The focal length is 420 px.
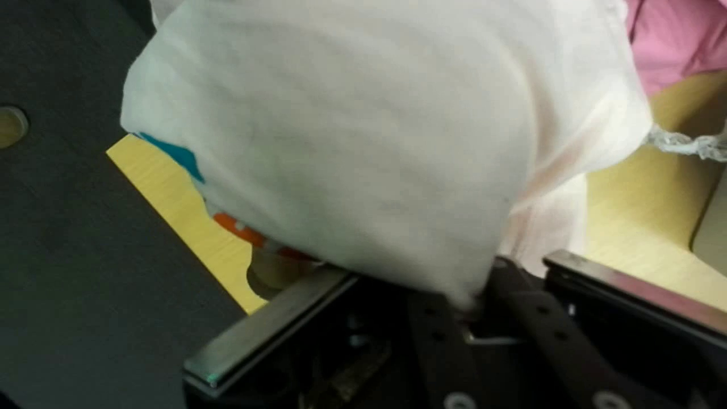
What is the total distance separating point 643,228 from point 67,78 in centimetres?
129.5

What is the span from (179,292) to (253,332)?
1.331 meters

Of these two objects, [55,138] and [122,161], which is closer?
[122,161]

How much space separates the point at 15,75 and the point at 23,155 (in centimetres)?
21.5

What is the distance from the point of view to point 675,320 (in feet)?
0.319

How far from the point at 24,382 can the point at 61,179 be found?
2.557 feet

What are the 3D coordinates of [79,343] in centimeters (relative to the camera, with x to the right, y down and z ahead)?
(-92.6, 44.9, 135.9)

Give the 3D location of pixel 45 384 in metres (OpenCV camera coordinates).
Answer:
(-1.086, 0.611, 1.421)

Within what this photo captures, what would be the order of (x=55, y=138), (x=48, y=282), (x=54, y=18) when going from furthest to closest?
(x=48, y=282), (x=55, y=138), (x=54, y=18)

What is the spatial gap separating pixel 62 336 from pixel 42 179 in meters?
0.529

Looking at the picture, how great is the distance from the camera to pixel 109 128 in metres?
1.125

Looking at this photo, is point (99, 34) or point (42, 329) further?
point (42, 329)

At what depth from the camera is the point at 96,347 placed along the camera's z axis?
4.474 feet

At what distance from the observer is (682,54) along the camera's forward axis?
1.044 ft

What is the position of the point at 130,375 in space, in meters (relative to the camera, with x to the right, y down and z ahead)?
(-0.784, 0.569, 1.399)

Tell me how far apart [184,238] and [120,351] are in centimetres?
122.3

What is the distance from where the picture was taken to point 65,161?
3.793 feet

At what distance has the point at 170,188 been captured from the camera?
1.305ft

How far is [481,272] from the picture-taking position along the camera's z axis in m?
0.119

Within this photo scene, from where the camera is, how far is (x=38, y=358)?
54.46 inches

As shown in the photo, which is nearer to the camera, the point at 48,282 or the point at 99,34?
the point at 99,34

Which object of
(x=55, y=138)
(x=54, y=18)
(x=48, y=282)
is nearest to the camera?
(x=54, y=18)

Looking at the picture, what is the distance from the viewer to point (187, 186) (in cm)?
39.7
